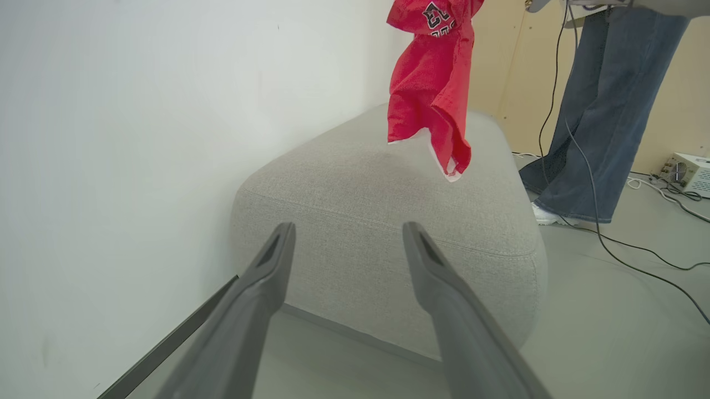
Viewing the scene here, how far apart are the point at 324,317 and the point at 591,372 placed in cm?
57.3

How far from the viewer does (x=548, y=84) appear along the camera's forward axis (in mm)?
1539

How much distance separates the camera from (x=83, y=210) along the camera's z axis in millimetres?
355

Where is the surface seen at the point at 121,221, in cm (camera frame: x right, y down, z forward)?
(-35.2, 4.4, 40.4)

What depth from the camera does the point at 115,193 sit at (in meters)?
0.388

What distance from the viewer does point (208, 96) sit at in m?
0.488

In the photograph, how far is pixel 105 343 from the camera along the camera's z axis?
0.417 m

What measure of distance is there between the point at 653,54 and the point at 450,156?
33.21 inches

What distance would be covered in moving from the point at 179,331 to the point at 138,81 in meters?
0.479

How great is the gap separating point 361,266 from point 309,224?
104 mm

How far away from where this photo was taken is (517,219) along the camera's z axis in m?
0.403

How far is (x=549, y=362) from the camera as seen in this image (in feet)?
1.871

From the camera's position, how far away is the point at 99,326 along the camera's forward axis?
1.330 ft

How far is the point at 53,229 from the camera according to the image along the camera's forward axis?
0.328 m

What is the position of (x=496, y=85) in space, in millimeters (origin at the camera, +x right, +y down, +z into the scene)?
(864, -654, 1641)

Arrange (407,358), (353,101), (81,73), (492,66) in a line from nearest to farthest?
(81,73) < (407,358) < (353,101) < (492,66)

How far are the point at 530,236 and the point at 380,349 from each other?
38.3 centimetres

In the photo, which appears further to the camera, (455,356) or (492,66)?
(492,66)

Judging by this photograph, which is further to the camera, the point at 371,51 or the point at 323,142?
the point at 371,51

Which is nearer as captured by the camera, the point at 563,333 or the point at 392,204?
the point at 392,204

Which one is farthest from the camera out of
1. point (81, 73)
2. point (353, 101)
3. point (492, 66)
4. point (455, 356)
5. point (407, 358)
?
point (492, 66)

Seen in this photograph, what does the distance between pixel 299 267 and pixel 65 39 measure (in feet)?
1.388

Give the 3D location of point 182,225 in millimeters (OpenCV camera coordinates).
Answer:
(-319, 62, 504)
